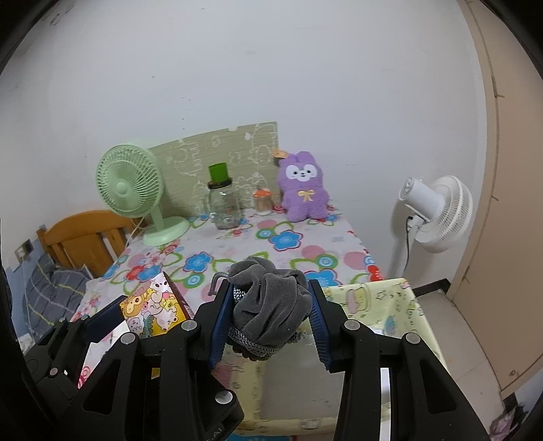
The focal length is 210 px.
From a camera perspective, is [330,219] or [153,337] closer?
[153,337]

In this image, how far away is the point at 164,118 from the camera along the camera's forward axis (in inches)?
22.04

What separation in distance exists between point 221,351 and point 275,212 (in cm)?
59.8

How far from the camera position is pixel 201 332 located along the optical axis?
0.075 metres

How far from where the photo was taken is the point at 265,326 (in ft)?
0.319

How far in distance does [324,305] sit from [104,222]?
0.951 m

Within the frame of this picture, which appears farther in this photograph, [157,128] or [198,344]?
[157,128]

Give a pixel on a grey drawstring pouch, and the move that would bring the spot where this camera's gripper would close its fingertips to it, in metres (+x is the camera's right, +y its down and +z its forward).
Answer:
(272, 301), offset (0.000, -0.004, -0.033)

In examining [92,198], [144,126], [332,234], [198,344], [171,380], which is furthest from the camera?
[92,198]

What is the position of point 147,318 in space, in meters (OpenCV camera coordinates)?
(-0.086, 0.060, 0.119)

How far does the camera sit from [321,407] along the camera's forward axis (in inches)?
6.87

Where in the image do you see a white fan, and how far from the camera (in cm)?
(435, 209), 52.9 cm

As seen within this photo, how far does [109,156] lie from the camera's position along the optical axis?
40.1 cm

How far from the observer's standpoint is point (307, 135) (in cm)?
61.4

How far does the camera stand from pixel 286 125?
0.597 meters

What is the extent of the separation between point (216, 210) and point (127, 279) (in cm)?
31.6

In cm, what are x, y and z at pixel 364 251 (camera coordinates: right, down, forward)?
(21.1, 4.3, 43.1)

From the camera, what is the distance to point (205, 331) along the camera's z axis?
75 mm

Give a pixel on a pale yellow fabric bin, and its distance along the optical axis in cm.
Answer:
[382,301], 22.8 cm
